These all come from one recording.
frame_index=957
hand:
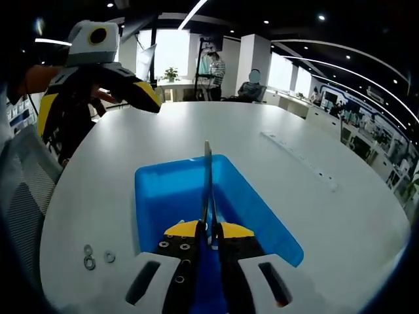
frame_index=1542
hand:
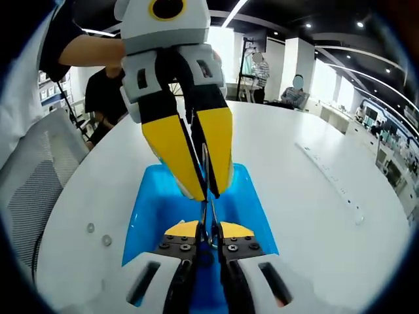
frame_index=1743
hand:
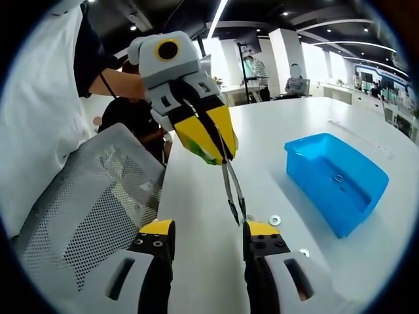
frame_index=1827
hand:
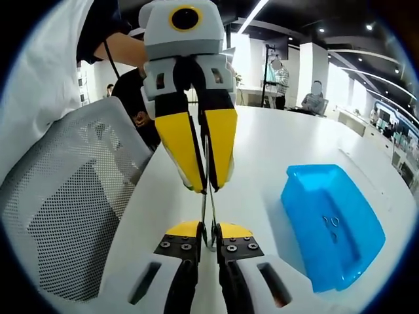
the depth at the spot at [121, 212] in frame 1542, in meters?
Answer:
0.153
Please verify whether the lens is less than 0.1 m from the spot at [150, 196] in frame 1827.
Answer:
Nope.
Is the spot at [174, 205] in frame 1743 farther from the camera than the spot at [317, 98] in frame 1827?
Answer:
Nope.
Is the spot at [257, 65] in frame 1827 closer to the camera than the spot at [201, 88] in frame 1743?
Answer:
Nope.
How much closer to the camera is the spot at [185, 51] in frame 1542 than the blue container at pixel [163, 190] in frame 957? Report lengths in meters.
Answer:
0.087
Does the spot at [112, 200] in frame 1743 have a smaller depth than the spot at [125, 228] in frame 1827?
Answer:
Nope.
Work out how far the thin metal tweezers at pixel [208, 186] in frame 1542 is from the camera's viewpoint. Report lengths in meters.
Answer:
0.073
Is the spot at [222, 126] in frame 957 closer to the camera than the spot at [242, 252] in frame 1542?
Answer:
Nope.
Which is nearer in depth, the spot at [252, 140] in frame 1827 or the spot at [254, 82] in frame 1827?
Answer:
spot at [252, 140] in frame 1827
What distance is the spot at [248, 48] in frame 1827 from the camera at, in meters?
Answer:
2.984
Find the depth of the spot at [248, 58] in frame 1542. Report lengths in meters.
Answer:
1.423
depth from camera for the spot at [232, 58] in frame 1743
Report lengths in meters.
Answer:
3.328
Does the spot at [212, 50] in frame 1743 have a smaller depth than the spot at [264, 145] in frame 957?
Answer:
Nope.
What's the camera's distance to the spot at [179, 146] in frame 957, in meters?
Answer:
0.305
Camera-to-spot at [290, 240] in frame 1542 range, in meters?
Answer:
0.135
